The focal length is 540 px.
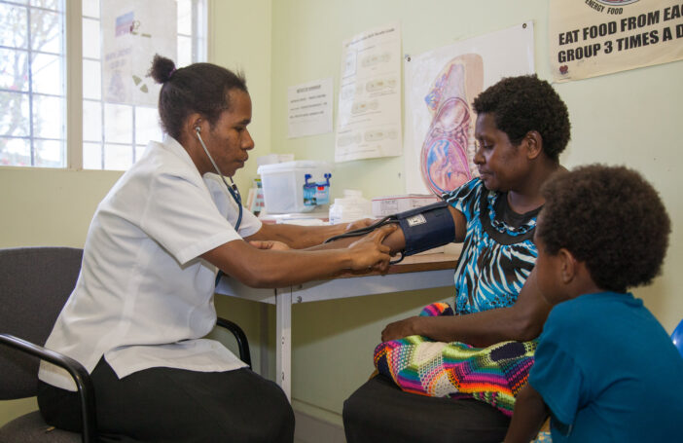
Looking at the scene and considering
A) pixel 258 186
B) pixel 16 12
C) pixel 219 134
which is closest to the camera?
pixel 219 134

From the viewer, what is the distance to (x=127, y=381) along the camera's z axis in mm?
1146

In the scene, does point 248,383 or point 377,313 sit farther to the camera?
point 377,313

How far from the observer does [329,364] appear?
2.47 metres

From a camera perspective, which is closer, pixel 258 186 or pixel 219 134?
pixel 219 134

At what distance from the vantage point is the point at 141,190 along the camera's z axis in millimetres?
1214

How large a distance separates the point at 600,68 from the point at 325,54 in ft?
4.24

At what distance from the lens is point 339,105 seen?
2424 mm

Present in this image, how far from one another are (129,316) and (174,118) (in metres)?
0.51

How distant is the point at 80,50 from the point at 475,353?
2007mm

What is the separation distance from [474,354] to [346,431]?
13.0 inches

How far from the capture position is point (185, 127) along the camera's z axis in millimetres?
1383

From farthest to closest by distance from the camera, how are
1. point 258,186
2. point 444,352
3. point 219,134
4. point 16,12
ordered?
point 258,186
point 16,12
point 219,134
point 444,352

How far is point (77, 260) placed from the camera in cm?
155

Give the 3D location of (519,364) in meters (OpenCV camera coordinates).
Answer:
(0.33, 0.27, 1.01)

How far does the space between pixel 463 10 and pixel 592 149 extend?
0.70 meters

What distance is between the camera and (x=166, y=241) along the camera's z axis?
1162 mm

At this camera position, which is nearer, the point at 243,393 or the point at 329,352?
the point at 243,393

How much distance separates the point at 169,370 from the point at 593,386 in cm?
86

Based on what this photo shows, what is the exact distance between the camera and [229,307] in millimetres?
2666

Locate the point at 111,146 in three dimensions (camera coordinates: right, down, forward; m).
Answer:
(-1.00, -0.32, 2.34)

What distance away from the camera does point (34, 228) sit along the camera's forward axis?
206 cm

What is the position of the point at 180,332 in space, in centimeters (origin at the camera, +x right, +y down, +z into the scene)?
(-38, 26, 128)
